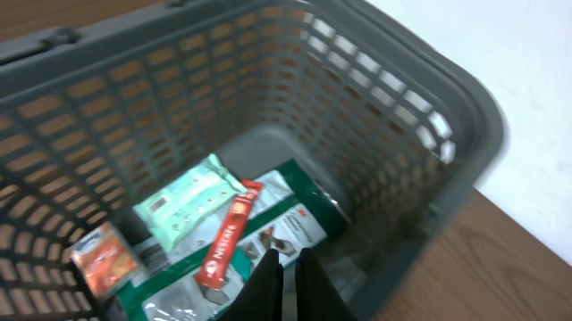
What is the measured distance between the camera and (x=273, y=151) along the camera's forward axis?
490mm

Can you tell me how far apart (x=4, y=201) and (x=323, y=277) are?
0.325 m

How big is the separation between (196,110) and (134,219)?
0.175 metres

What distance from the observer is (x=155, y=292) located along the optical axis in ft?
1.146

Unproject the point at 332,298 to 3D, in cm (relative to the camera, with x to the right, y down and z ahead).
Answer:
(1.0, 3.0, 6.2)

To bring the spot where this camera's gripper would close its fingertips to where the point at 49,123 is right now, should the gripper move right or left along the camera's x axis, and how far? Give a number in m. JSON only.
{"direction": "left", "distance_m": 0.204}

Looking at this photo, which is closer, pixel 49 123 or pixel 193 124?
pixel 49 123

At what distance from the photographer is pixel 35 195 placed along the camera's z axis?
0.925 ft

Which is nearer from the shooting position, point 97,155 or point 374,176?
point 97,155

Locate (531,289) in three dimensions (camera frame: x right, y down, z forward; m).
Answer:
(0.401, 0.212, 0.472)

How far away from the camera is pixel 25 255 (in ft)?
0.922

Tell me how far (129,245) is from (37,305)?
0.124 m

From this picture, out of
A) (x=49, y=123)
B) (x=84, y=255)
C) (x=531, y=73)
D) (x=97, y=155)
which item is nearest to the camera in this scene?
(x=49, y=123)

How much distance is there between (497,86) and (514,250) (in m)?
0.290

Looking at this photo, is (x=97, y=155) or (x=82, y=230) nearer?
(x=97, y=155)

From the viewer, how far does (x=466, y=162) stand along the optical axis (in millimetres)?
223

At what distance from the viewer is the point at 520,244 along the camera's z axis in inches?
20.18

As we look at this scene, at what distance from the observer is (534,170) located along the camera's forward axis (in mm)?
462

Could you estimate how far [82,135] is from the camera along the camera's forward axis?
278 millimetres

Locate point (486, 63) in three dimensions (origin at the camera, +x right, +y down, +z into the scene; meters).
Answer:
(0.301, -0.147, 0.434)

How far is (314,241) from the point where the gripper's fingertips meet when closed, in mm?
330

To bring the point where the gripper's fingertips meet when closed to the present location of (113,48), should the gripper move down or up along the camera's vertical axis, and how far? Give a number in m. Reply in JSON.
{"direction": "up", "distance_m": 0.130}

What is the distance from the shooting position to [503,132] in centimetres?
24.1

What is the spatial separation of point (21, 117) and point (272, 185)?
300mm

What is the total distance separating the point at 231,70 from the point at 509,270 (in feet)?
1.802

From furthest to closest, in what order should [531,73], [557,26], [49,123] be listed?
[531,73] → [557,26] → [49,123]

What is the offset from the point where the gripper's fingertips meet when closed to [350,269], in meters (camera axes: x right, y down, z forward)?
(0.050, 0.051, 0.130)
